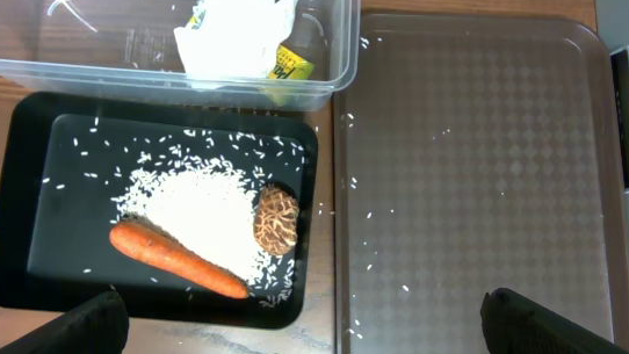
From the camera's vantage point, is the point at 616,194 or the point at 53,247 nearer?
the point at 53,247

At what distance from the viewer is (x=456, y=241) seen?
1.253 ft

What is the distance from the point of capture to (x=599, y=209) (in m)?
0.40

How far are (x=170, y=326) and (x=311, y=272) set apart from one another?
0.470ft

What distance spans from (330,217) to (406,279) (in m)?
0.10

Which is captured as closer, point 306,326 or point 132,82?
point 132,82

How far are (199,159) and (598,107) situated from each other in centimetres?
42.4

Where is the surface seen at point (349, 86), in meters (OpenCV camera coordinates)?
(0.036, -0.094, 0.391)

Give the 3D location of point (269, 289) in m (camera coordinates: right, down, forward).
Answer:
(-0.043, 0.107, 0.359)

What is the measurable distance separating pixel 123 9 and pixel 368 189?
0.31 metres

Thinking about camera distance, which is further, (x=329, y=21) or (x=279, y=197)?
(x=329, y=21)

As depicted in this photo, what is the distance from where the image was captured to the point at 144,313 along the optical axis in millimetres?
342

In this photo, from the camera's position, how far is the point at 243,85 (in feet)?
0.97

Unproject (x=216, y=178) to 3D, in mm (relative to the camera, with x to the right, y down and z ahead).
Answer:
(-96, 1, 366)

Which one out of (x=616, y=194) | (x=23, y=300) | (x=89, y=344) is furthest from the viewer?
(x=616, y=194)

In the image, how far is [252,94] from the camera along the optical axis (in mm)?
336

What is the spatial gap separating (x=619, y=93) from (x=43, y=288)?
608 millimetres

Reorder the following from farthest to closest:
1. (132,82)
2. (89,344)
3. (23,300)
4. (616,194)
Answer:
(616,194), (23,300), (132,82), (89,344)

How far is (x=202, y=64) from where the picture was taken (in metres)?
0.34

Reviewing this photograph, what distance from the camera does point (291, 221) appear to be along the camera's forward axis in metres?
0.35

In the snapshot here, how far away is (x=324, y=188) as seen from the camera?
1.233ft

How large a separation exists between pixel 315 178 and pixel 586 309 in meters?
0.31

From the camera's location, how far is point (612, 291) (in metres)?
0.39
